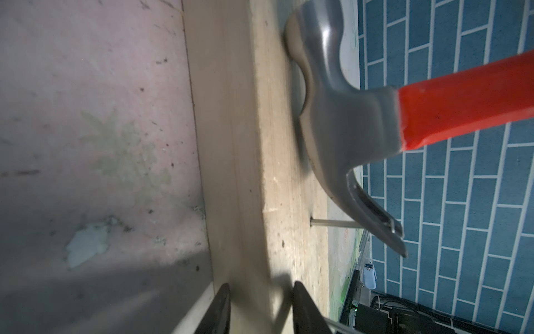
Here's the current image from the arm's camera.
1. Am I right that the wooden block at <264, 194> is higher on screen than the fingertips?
yes
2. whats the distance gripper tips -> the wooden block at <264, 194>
5.0 cm
